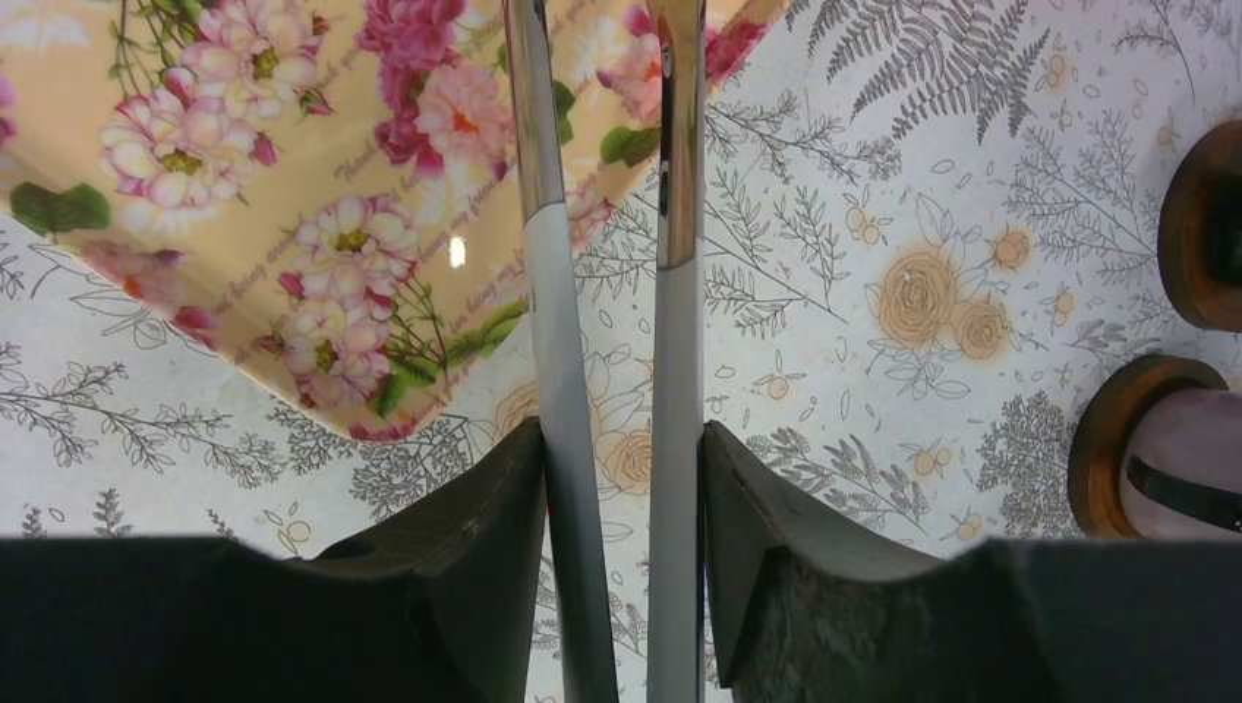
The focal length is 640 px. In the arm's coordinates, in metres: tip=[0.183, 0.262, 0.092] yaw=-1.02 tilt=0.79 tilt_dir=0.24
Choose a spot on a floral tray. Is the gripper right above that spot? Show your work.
Floral tray: pixel (257, 145)
Where the gripper would land: (623, 436)
Offset right in the picture ≈ -0.091 m
Offset up in the picture ≈ 0.077 m
Picture right, in the arm's axes = (cos(yaw), sin(yaw)) = (cos(-1.02), sin(-1.02)) = (0.523, -0.852)
Picture up, in the arm's axes = (-sin(yaw), cos(yaw)) = (0.852, 0.523)
Move = offset right * picture right + offset up * picture up = -0.091 * (0.523, -0.852) + 0.077 * (0.852, 0.523) = (0.018, 0.118) m
Target = tip + move = (0.183, 0.262) + (0.018, 0.118) = (0.201, 0.380) m
Distance to move = sqrt(0.018^2 + 0.118^2) = 0.119 m
Lined up (within 0.02 m)? 0.119 >= 0.02, so no
